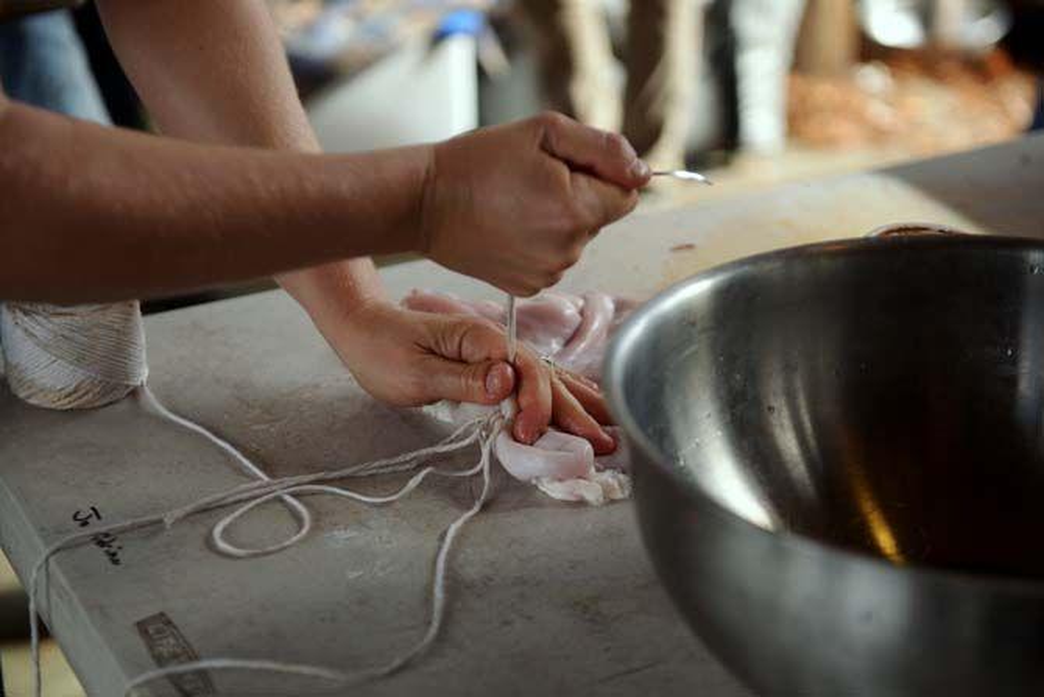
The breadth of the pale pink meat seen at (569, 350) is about 0.14 metres.
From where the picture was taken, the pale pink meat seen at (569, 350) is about 1.49 metres away.
